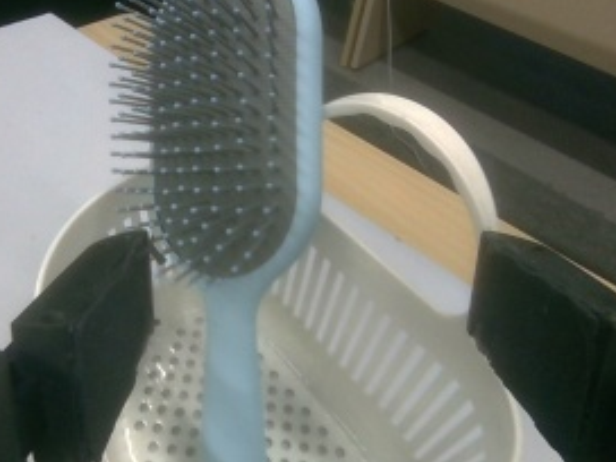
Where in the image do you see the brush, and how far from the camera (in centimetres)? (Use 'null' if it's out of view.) (236, 127), 15.0 cm
